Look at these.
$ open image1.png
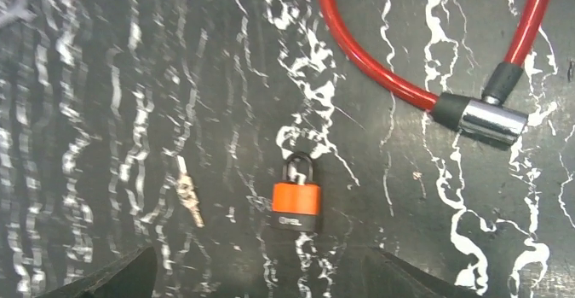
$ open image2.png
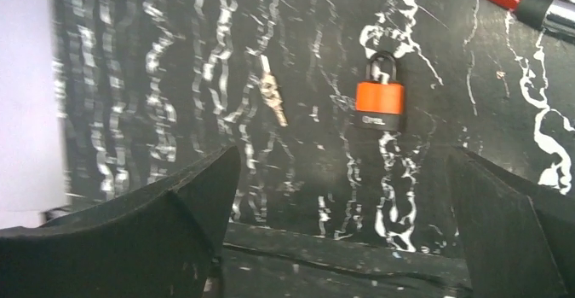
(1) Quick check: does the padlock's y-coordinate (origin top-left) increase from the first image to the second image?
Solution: No
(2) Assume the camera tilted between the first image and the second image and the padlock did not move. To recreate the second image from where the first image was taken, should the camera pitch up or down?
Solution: Down
